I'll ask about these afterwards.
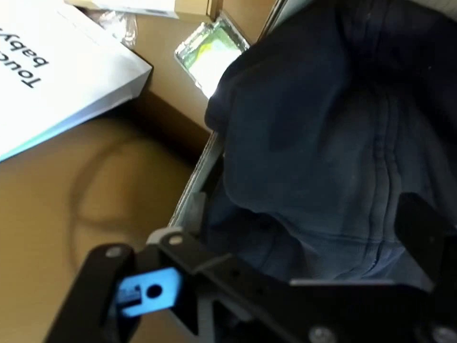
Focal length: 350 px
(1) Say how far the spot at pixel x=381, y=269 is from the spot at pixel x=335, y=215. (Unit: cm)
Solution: Measured point to point, the spot at pixel x=381, y=269 and the spot at pixel x=335, y=215 are 6.1 centimetres apart.
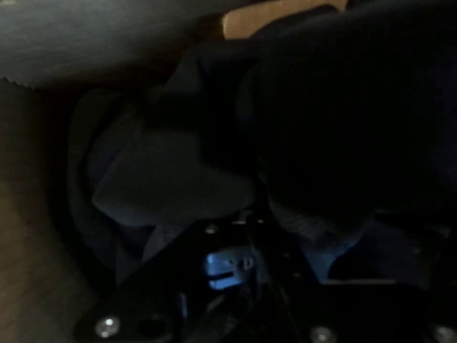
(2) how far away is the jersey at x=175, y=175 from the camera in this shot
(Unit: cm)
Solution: The distance between the camera and the jersey at x=175, y=175 comes out to 14.3 centimetres.
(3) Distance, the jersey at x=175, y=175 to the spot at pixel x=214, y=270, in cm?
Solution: A string stretched from the jersey at x=175, y=175 to the spot at pixel x=214, y=270 would measure 4.4 centimetres.
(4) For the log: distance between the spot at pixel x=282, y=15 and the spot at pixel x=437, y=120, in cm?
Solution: In the real scene, the spot at pixel x=282, y=15 and the spot at pixel x=437, y=120 are separated by 8.5 centimetres, point to point.
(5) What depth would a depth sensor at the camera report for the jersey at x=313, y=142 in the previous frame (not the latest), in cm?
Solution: From where the picture was taken, the jersey at x=313, y=142 in the previous frame (not the latest) is about 25.9 centimetres away.
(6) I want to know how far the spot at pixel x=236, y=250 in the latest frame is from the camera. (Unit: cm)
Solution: The z-distance from the camera to the spot at pixel x=236, y=250 in the latest frame is 11.9 centimetres.
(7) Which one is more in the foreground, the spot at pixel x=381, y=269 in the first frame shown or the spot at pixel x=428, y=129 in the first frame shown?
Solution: Of the spot at pixel x=428, y=129 in the first frame shown and the spot at pixel x=381, y=269 in the first frame shown, the one nearer the lens is the spot at pixel x=381, y=269 in the first frame shown.
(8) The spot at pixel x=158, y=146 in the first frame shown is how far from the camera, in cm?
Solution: The depth at the spot at pixel x=158, y=146 in the first frame shown is 57.5 centimetres.
